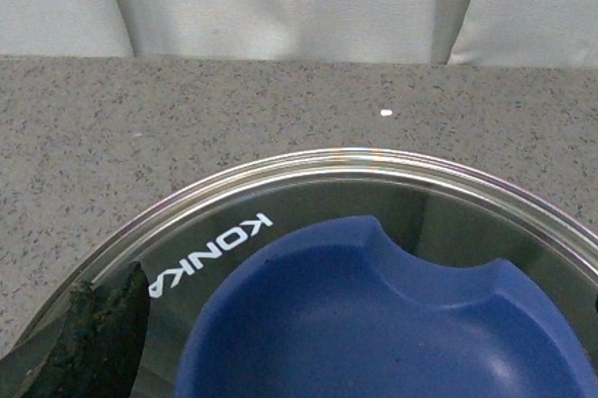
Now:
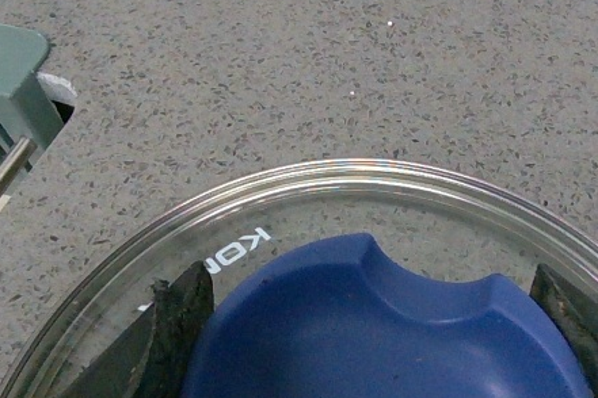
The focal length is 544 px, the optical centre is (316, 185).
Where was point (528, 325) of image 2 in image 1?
on the gripper
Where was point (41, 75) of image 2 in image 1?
out of view
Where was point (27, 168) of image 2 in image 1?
out of view
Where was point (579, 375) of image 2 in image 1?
on the gripper
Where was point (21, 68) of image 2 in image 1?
out of view
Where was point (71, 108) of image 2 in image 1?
out of view
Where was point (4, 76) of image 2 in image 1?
out of view
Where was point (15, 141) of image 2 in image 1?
out of view
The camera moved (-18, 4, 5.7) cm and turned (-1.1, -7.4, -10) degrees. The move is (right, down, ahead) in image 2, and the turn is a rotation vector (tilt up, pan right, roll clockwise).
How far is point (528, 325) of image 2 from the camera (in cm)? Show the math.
Match in image 1: it moves with the camera, so can't triangulate
Estimated depth ~ 7.9 cm
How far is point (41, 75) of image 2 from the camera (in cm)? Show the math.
Match in image 1: out of view, so can't triangulate
Estimated depth ~ 21.4 cm
